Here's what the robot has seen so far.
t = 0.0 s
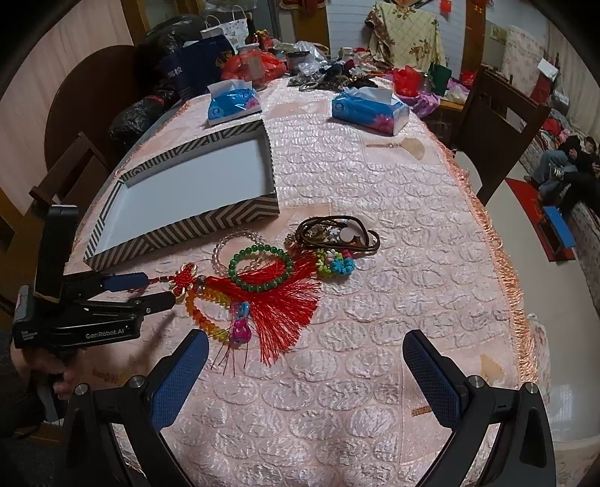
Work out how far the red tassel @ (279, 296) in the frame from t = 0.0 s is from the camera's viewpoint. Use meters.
0.223 meters

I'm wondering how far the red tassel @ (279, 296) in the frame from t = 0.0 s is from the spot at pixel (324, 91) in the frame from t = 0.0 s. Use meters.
0.596 meters

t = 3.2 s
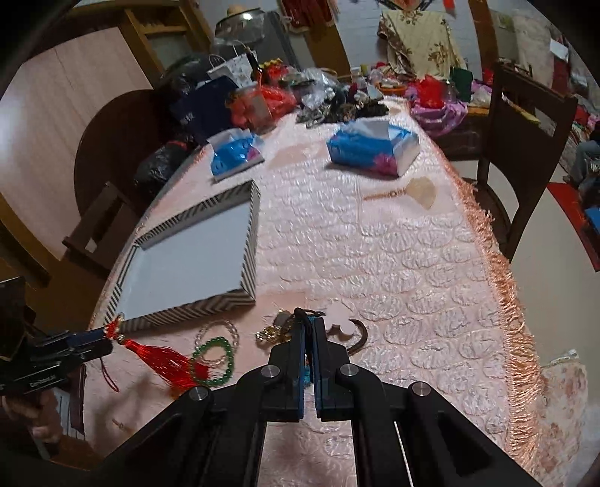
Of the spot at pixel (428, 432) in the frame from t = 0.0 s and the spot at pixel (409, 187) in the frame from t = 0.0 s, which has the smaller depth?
the spot at pixel (428, 432) in the frame from t = 0.0 s

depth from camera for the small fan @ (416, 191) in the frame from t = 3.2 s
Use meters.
0.282 meters

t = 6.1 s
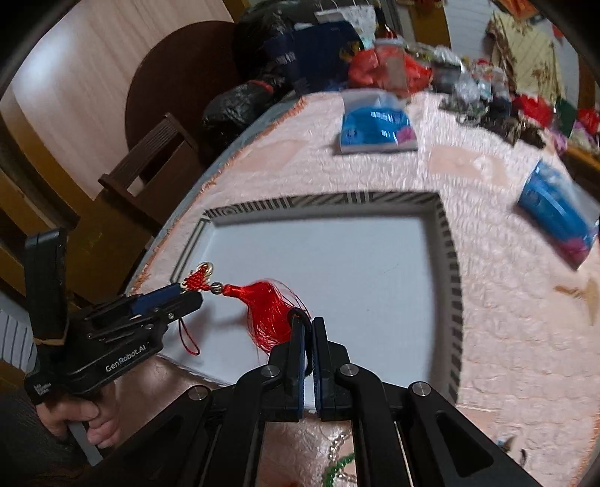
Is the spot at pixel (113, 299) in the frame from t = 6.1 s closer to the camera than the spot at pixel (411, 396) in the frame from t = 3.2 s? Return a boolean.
false

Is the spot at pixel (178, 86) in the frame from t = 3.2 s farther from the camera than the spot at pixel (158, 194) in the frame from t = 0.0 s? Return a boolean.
true

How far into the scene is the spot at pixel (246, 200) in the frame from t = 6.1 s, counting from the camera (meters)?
0.371 meters

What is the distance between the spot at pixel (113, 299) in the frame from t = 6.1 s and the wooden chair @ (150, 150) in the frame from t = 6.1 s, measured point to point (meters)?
0.742 meters

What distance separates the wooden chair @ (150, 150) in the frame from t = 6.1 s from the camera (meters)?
0.629 meters

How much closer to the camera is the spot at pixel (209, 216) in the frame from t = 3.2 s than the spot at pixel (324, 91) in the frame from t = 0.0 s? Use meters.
0.089 meters

